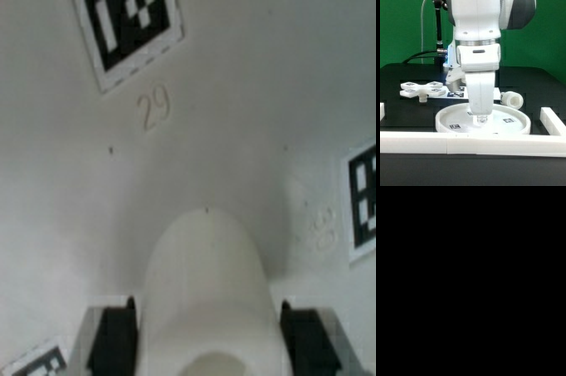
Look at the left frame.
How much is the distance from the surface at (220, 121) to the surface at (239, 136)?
0.7 cm

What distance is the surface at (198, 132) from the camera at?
8.4 cm

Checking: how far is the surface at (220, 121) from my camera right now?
8.4 cm

